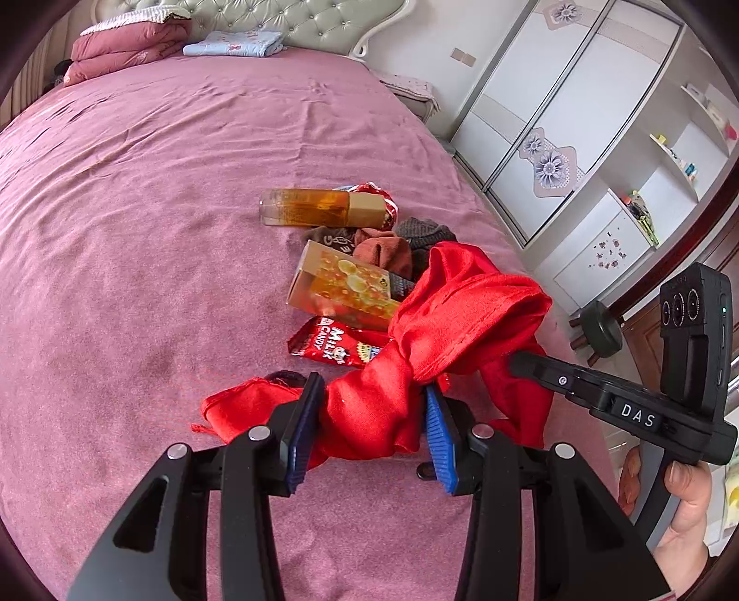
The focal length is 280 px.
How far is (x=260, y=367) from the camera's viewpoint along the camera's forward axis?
17.7 cm

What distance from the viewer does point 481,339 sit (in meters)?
0.089

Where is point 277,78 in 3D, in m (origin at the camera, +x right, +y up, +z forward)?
(-0.276, 0.682, 0.599)

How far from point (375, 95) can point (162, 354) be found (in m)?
0.962

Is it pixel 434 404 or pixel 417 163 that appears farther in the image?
pixel 417 163

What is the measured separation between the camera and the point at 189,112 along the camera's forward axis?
349mm

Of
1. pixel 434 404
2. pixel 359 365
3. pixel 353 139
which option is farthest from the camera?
pixel 353 139

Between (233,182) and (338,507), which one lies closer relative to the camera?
(338,507)

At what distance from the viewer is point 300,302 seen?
0.186 meters

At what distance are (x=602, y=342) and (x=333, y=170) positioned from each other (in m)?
1.570

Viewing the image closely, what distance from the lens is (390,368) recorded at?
4.01 inches

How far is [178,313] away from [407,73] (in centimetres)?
212.4

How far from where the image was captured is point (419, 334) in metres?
0.105

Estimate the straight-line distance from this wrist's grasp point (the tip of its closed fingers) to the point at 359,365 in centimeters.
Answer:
5.4

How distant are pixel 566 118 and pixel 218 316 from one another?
1.795m

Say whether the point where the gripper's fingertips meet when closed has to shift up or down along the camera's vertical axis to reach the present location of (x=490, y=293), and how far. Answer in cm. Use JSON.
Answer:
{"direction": "up", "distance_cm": 4.0}

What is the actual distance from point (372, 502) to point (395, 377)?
0.109m

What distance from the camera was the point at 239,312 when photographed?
0.192 meters

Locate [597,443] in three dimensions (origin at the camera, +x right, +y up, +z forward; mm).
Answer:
(287, -169, 243)

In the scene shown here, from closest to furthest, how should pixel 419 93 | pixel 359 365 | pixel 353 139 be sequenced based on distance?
pixel 359 365 → pixel 353 139 → pixel 419 93

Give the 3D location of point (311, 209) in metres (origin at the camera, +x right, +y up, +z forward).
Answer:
(-0.054, 0.092, 0.247)

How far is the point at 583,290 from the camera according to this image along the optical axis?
1.332m

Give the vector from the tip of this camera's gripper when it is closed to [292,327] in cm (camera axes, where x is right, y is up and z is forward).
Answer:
(-5.7, 2.2, 7.1)

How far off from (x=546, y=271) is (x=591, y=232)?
1.280 feet

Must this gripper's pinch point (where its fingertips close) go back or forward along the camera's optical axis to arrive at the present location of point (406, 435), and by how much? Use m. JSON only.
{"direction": "back", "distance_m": 0.039}

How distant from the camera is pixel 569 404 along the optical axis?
0.855 ft

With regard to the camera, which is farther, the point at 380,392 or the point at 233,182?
the point at 233,182
